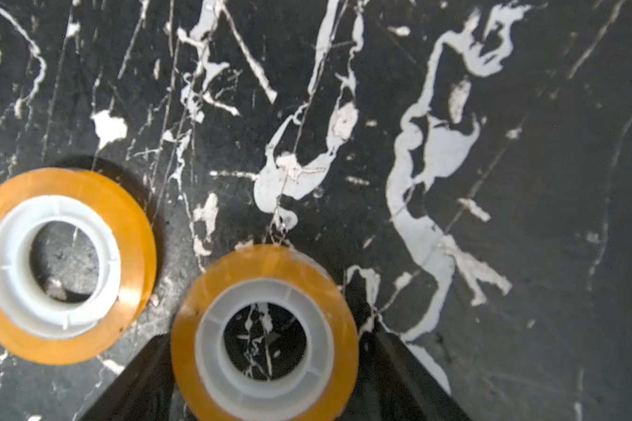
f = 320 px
**Question:** Operator check: the roll at (48,332) left or right of TCP? Use a full sentence.
**Answer:** Compared with the jaws, the roll at (48,332) is off to the left.

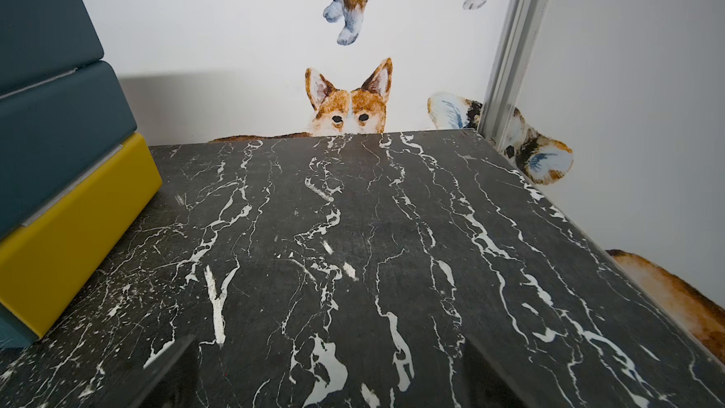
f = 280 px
**Question:** Operator check: the yellow strip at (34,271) left or right of TCP? Use a full sentence.
**Answer:** Compared with the jaws, the yellow strip is off to the left.

